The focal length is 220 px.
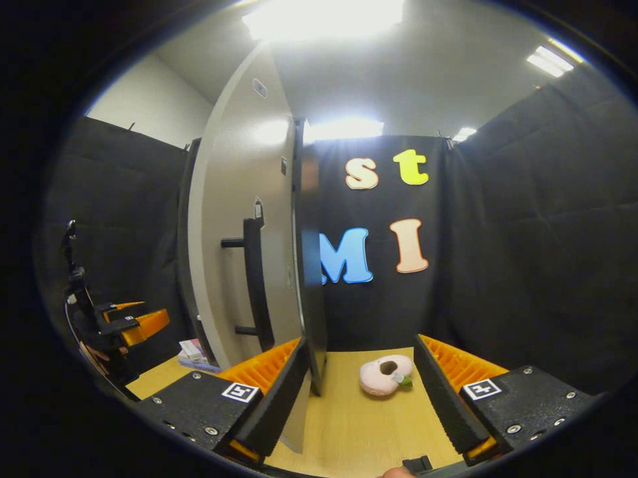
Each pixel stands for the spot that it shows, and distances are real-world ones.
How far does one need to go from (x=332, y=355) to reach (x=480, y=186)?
3.374ft

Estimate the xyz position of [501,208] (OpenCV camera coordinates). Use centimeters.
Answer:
(65.0, -13.7, 55.3)

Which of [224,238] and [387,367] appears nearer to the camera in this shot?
[224,238]

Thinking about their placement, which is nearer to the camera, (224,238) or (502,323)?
(224,238)

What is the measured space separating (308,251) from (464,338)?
791 millimetres

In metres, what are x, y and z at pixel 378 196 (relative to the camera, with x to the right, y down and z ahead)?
(0.284, -0.239, 0.985)

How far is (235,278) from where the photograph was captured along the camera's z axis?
194 millimetres

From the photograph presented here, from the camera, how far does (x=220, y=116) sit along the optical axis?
0.479ft

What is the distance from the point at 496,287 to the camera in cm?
55.2

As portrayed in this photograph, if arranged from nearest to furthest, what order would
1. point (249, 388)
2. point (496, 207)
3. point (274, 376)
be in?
point (249, 388) → point (274, 376) → point (496, 207)

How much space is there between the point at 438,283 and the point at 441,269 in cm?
7.9

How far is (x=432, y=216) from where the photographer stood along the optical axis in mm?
899

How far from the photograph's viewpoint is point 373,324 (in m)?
0.901

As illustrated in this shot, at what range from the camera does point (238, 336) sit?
17.1cm

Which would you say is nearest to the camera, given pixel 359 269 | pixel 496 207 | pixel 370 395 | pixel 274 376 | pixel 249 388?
pixel 249 388

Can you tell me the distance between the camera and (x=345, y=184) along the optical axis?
1.033m

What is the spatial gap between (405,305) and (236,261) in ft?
2.902

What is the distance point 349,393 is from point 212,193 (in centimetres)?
70.8

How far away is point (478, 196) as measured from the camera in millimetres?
681

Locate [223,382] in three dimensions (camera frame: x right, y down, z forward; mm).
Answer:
(-51, 75, 72)

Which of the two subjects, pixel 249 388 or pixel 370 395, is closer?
pixel 249 388

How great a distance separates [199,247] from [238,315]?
85 millimetres

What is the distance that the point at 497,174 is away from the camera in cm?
56.0
